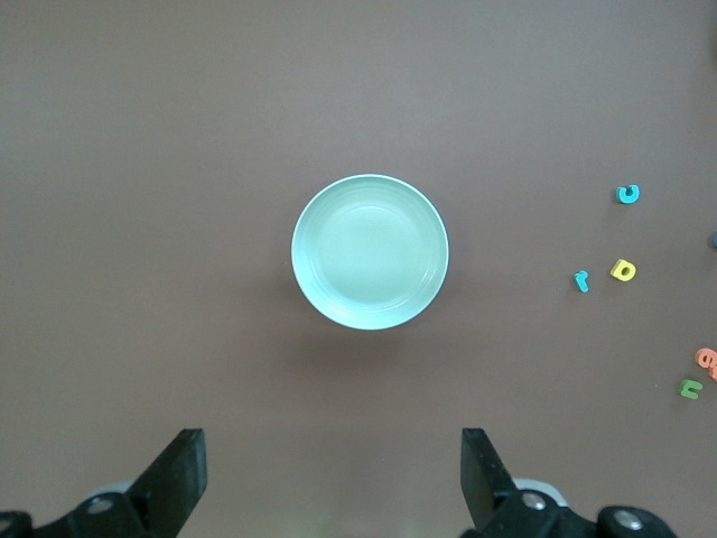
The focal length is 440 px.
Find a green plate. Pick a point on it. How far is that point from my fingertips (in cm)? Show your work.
Where the fingertips would meet: at (334, 438), depth ≈ 16.4 cm
Green plate: at (370, 246), depth ≈ 56.5 cm
Ahead = object depth - fingertip depth = 56.5 - 16.4 = 40.1 cm
Right of the fingertips ≈ 2.1 cm
Down from the fingertips ≈ -9.8 cm
Distance = √(ahead² + right² + down²) = √(40.1² + 2.1² + (-9.8)²) = 41.3 cm
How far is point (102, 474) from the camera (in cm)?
65.3
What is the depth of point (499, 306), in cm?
57.9
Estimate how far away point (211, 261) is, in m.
0.581
